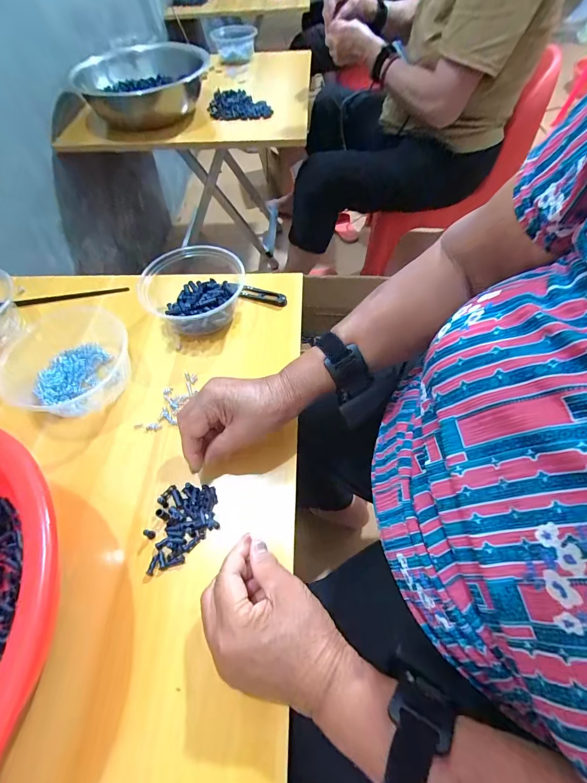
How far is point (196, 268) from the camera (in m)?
0.443
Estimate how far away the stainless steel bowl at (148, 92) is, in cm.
79.9
